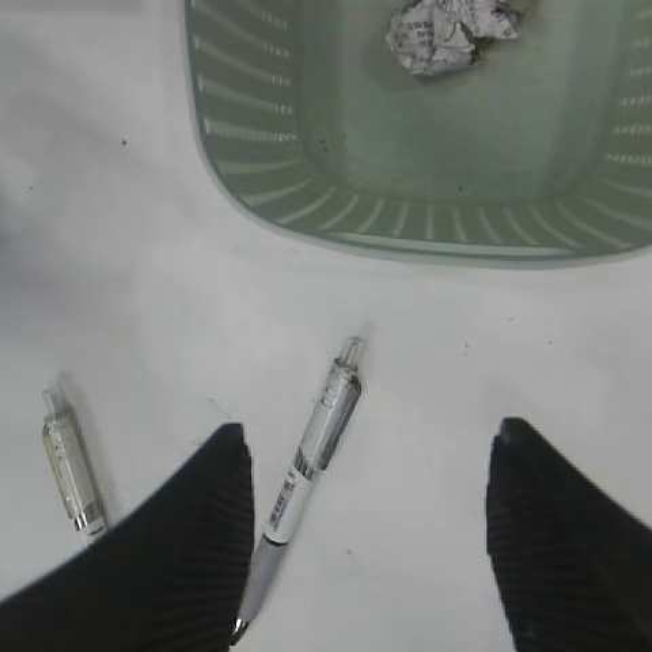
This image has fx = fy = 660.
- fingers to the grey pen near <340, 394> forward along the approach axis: 137 millimeters.
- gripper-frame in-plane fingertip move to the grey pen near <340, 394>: 8 millimeters to the left, 78 millimeters down.
